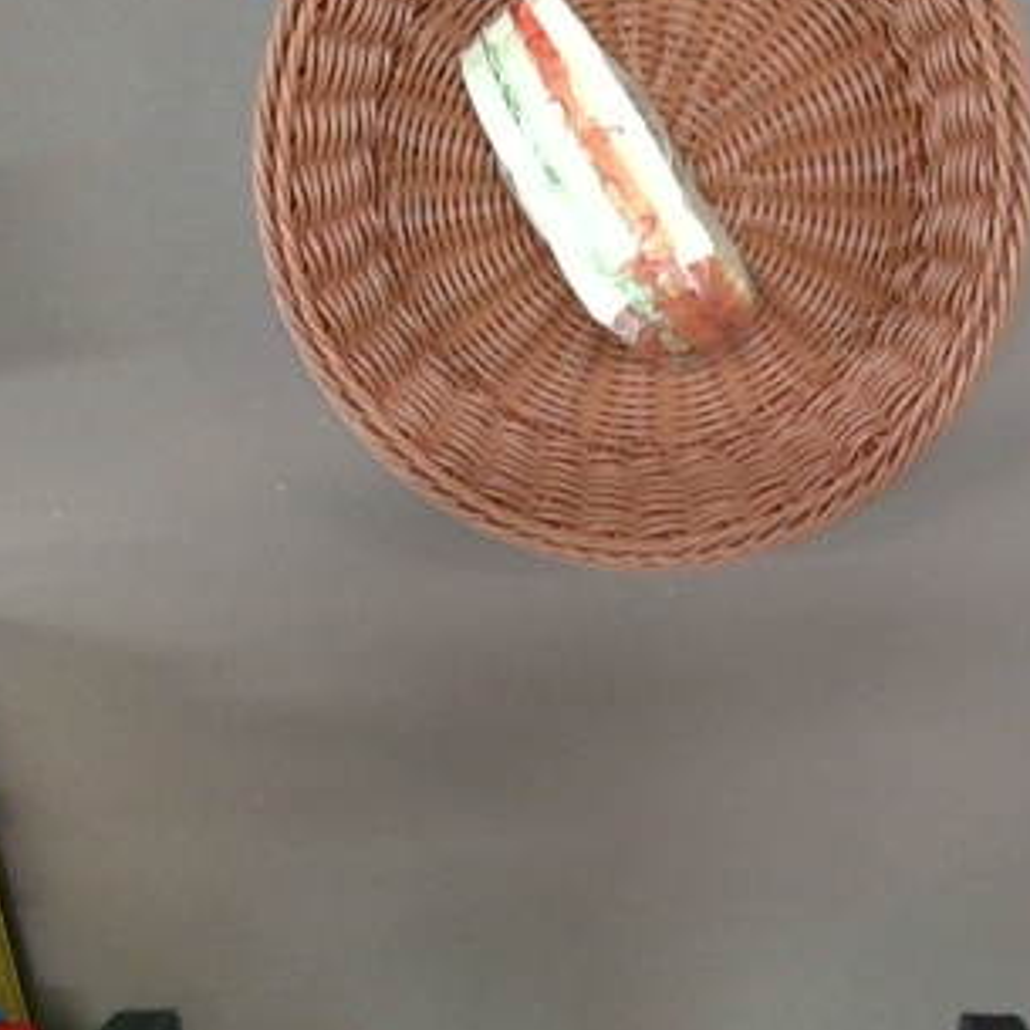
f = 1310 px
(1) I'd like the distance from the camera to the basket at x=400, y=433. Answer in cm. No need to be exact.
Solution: Depth: 52 cm.
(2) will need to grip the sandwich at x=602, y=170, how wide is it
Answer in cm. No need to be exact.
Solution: Probably around 6 cm.
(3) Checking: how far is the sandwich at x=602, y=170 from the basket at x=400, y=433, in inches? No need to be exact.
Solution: Around 5 in.
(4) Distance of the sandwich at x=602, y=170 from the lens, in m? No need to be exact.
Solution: Somewhere near 0.45 m.
